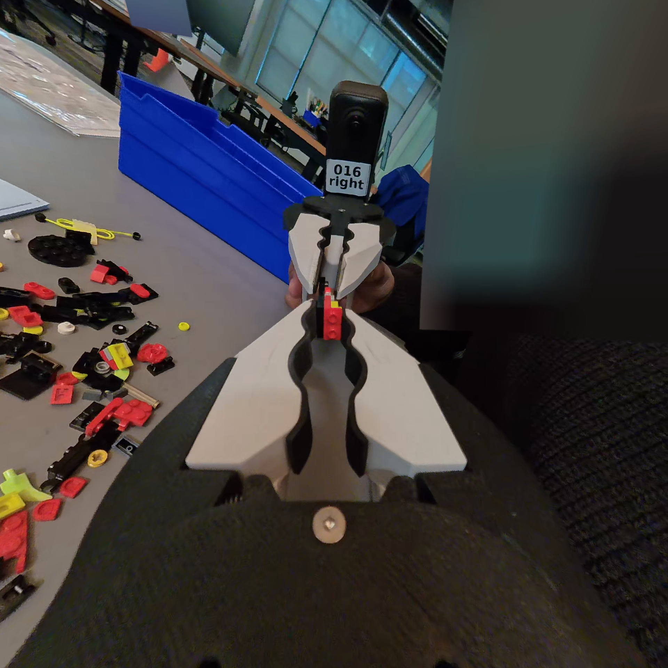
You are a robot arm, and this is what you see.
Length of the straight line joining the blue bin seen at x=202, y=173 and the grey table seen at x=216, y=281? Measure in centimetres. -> About 14.3 cm apart.
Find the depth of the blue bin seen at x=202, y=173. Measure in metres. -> Roughly 0.341 m.
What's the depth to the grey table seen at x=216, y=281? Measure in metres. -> It's 0.312 m away.
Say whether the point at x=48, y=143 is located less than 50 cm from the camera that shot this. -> yes
